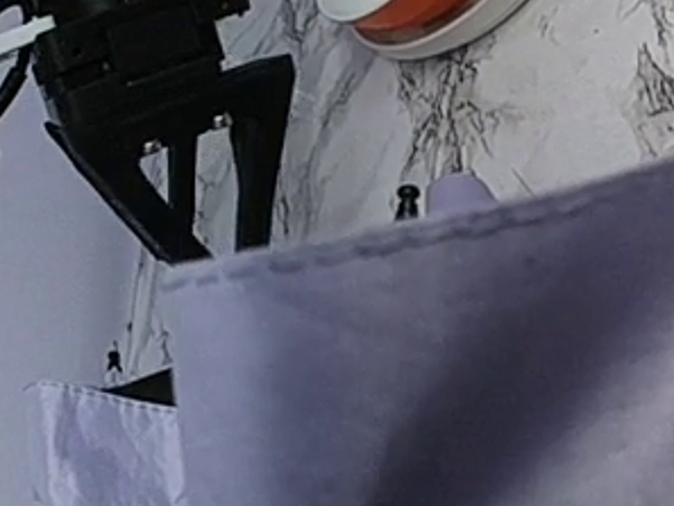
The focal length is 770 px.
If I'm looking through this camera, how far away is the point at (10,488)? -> 572 millimetres
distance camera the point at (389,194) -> 432 millimetres
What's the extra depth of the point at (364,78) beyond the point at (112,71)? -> 284 millimetres
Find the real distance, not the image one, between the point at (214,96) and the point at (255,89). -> 12 millimetres
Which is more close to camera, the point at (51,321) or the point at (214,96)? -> the point at (214,96)
